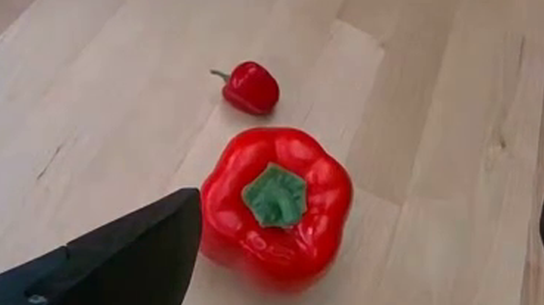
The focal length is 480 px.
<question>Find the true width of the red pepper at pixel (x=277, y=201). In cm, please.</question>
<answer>around 6.6 cm</answer>
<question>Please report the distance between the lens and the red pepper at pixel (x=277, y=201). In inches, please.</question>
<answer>around 8.4 in</answer>
